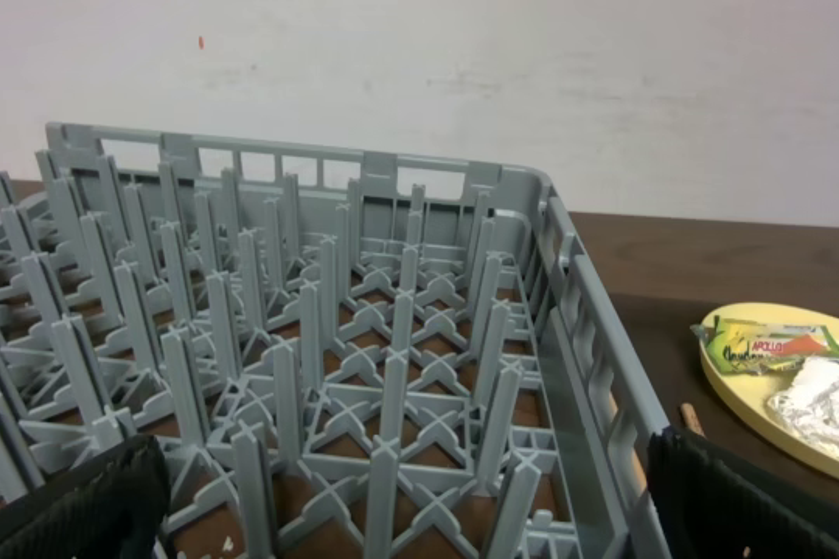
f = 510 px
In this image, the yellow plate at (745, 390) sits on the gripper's right.
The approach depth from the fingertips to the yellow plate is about 214 mm.
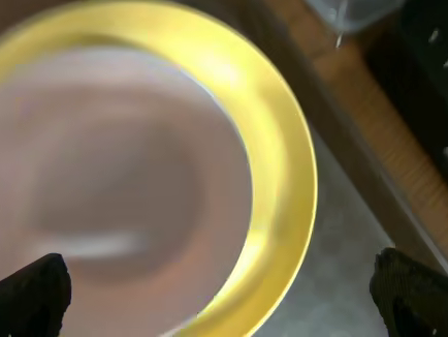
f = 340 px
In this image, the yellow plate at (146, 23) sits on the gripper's left.
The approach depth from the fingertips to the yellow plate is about 120 mm.
